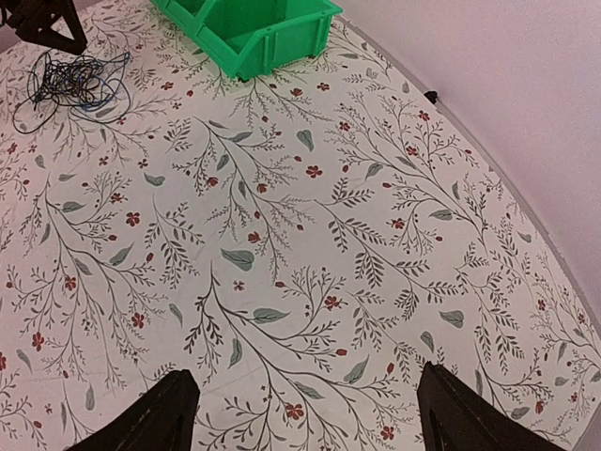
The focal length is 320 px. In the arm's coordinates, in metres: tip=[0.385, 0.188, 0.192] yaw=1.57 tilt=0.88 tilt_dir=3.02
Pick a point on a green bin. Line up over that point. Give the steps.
Green bin: at (286, 39)
Going straight down, the gripper lands at: (277, 371)
Gap right in the image ≈ 0.005 m
Gap up in the image ≈ 0.380 m
Image right, in the arm's axes = (cos(yaw), sin(yaw)) = (cos(1.57), sin(1.57)) = (0.001, 1.000)
Image up, in the arm's axes = (-sin(yaw), cos(yaw)) = (-1.000, 0.001)
Move = gap right · image right + gap up · image up = 0.005 · (0.001, 1.000) + 0.380 · (-1.000, 0.001) = (-0.380, 0.005) m
Goal = tip + move = (0.385, 0.188) + (-0.380, 0.005) = (0.005, 0.193) m
Distance to move = √((-0.380)² + 0.005²) = 0.380 m
Lined up already (within 0.02 m)? 0.380 ≥ 0.02, so no
